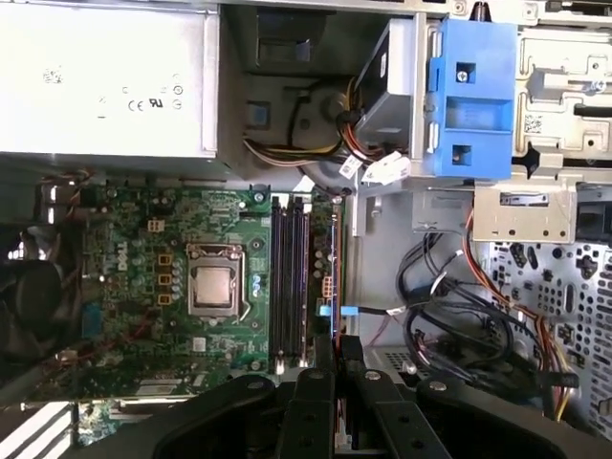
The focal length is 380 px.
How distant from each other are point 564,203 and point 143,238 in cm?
32.3

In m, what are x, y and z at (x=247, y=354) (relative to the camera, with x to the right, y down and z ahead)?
(-0.056, 0.114, 0.355)

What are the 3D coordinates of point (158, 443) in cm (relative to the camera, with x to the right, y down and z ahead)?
(-3.1, 4.4, 7.8)

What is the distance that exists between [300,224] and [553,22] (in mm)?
223

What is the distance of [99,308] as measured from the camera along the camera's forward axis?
0.344 m

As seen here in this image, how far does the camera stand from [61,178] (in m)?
0.285

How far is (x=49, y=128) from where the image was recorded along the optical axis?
0.198m

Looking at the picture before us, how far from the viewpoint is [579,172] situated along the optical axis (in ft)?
0.694

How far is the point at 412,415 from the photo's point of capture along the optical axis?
90 millimetres

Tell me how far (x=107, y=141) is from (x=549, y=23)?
251 millimetres

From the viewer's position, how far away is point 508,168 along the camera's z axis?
7.92 inches

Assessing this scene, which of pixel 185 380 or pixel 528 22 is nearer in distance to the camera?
pixel 528 22

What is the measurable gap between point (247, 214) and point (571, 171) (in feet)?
0.800

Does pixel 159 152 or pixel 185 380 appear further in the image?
pixel 185 380

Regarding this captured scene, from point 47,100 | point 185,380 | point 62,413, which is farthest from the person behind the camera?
point 62,413

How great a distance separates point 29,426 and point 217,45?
0.311m

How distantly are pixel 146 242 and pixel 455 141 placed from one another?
273mm

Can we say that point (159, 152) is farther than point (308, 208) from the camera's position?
No

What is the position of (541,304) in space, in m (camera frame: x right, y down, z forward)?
(0.189, 0.057, 0.301)

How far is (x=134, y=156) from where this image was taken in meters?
0.204

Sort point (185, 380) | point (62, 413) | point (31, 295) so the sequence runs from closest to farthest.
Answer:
point (31, 295) < point (185, 380) < point (62, 413)

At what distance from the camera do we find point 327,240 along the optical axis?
1.151 ft

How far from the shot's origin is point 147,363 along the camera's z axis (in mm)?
334
